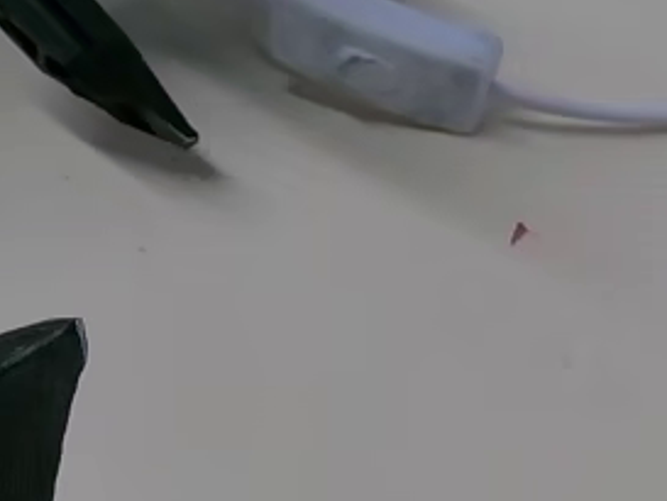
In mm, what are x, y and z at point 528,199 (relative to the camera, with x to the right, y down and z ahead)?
(45, -12, 224)

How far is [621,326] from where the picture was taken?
0.643ft

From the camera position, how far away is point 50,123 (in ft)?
0.852

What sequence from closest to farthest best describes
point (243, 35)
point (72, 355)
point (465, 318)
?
point (72, 355) → point (465, 318) → point (243, 35)

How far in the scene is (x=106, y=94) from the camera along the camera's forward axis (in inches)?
8.70

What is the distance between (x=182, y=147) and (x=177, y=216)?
0.079ft

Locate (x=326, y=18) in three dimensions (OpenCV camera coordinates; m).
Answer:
(-0.002, -0.057, 0.237)

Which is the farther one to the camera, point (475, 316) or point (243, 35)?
point (243, 35)

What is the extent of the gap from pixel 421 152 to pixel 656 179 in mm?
55

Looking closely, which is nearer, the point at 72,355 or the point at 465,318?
the point at 72,355

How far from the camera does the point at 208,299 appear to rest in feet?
0.702

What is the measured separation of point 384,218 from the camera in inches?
8.84

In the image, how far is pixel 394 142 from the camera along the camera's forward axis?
242 mm

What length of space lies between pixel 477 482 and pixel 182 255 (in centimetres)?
8.8

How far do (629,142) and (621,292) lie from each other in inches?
1.87

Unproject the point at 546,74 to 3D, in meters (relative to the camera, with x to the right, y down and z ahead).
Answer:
(0.055, -0.046, 0.252)

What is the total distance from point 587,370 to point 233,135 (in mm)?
110

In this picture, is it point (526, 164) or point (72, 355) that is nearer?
point (72, 355)

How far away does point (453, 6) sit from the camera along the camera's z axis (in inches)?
10.83

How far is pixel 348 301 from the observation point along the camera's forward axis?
209 millimetres

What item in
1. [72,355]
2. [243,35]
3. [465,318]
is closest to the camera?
[72,355]

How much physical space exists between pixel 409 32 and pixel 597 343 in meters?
0.087

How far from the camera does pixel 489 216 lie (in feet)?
0.727
